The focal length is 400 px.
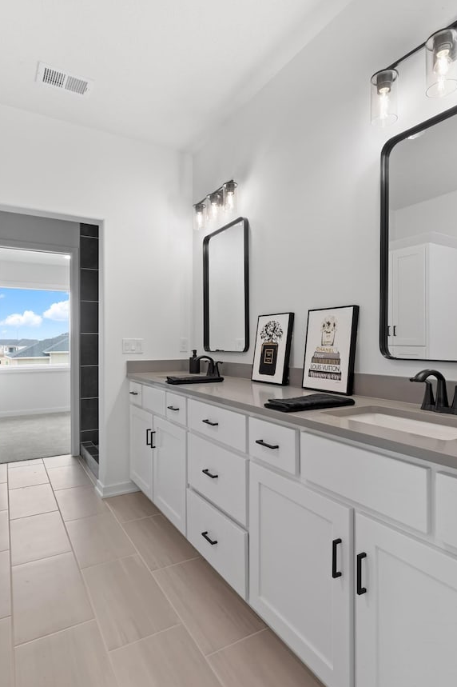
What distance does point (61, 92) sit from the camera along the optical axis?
2.50 m

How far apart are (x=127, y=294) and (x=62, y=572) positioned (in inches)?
72.7

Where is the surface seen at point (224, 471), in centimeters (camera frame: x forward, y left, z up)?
(171, 2, -55)

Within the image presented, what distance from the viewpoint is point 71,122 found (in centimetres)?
284

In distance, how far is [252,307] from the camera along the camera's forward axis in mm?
2555

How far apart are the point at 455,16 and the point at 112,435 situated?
294 cm

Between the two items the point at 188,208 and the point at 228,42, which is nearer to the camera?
the point at 228,42

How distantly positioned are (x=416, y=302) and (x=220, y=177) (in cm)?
191

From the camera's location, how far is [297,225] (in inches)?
85.2

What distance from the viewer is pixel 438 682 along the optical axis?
2.91 feet

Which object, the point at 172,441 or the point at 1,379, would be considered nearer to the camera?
the point at 172,441

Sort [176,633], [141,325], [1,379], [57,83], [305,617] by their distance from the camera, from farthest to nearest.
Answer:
1. [1,379]
2. [141,325]
3. [57,83]
4. [176,633]
5. [305,617]

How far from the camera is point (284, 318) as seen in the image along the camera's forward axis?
88.5 inches

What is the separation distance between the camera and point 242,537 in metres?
1.57

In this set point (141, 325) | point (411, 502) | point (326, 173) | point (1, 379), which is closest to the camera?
point (411, 502)

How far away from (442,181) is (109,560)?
7.46 feet

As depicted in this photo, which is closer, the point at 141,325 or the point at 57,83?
the point at 57,83

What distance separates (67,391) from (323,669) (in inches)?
244

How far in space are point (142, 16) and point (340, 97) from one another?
1.04 metres

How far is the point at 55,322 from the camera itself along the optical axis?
6802mm

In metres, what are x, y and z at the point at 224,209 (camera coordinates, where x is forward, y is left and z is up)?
(2.77, 0.03, 0.93)

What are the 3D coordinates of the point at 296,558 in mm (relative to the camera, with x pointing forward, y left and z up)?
(1297, -219, -697)

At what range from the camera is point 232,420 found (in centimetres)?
165
